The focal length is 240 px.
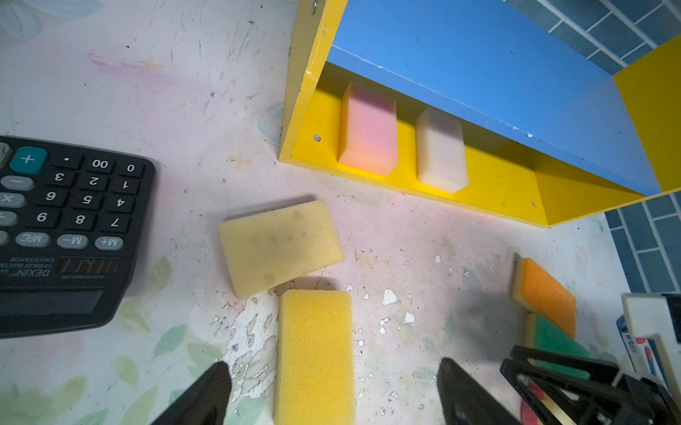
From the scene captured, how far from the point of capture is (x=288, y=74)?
313 mm

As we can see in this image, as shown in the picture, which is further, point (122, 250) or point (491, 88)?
point (491, 88)

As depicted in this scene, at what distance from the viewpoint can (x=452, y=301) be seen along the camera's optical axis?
32.6 cm

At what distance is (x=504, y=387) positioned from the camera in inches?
12.61

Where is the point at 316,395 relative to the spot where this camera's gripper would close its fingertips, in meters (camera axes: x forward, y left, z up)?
(0.115, 0.012, -0.082)

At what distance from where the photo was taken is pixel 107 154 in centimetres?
21.1

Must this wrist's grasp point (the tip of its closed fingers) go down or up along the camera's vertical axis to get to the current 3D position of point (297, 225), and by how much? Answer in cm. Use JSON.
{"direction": "up", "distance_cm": 5.7}

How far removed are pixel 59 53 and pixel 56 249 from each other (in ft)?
0.64

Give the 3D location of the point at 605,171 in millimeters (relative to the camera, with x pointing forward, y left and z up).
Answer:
(285, -326, 68)

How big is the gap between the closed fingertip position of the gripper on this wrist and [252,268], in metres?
0.15

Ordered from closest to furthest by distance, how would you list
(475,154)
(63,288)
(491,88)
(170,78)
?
(63,288), (491,88), (170,78), (475,154)

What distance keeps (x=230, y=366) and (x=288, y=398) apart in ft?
0.20

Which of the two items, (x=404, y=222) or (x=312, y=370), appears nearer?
(x=312, y=370)

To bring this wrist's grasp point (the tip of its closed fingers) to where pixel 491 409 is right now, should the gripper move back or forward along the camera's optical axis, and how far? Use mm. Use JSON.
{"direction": "back", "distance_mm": 28}

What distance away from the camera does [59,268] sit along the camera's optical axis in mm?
170

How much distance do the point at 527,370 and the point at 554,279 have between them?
27.8 centimetres

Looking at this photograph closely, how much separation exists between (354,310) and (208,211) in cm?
18.4

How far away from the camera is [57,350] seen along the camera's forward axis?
0.18m

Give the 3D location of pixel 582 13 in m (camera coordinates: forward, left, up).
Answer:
(0.430, -0.448, 0.366)

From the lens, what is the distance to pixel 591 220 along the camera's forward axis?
538mm

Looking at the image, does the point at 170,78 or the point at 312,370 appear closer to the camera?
the point at 312,370

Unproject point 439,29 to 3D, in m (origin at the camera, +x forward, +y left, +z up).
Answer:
(0.224, -0.101, 0.178)

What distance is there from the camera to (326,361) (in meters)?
0.22

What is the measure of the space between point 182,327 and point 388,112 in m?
0.32

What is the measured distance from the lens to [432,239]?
0.34 m

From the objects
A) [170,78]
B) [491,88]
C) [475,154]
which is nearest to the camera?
[491,88]

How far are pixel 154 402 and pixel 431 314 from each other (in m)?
0.29
